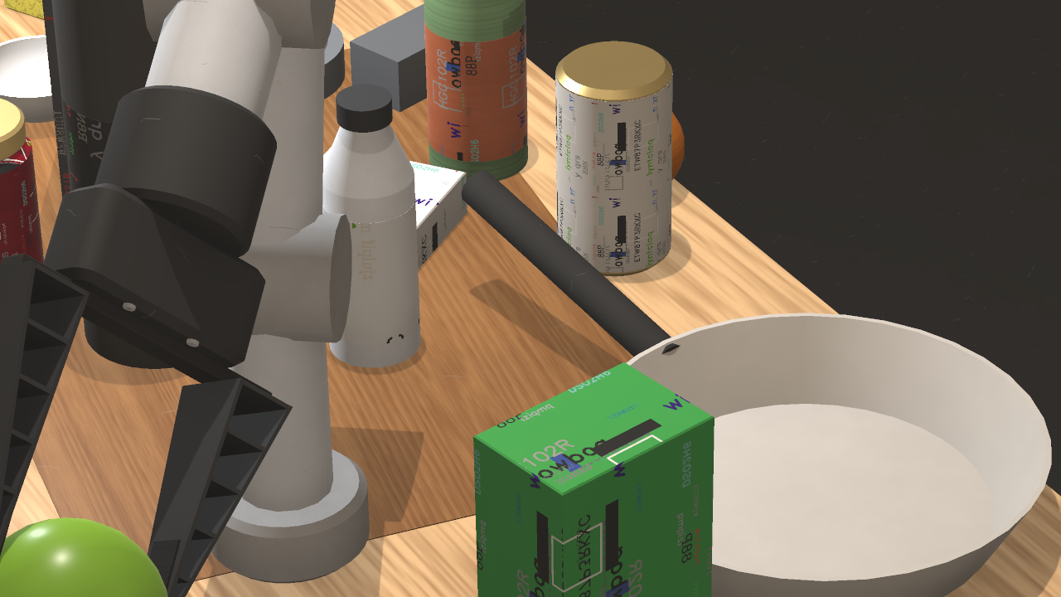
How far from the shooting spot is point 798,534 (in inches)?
69.06

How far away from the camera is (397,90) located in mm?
2134

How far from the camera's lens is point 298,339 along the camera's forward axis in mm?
1671

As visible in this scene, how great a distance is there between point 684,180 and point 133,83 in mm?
1721

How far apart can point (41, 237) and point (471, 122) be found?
0.263 m

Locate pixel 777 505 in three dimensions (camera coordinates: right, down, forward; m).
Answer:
(0.128, 0.107, 1.776)

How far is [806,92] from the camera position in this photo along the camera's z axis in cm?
363.7

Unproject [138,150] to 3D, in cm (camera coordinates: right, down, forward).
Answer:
(-15.3, -5.8, 133.6)

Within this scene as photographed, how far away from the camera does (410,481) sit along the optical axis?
5.924 feet

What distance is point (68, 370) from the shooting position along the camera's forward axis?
1.900 metres

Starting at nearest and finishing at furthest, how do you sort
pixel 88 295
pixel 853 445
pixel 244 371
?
pixel 88 295 → pixel 244 371 → pixel 853 445

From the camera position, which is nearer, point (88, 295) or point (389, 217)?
point (88, 295)

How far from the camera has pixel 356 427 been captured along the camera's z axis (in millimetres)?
1849

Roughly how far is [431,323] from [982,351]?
136.2cm

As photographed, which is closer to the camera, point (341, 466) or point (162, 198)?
point (162, 198)

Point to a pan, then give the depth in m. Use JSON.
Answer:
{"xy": [825, 434], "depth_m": 1.829}

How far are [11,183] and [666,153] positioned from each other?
368 millimetres

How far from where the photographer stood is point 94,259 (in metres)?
1.306
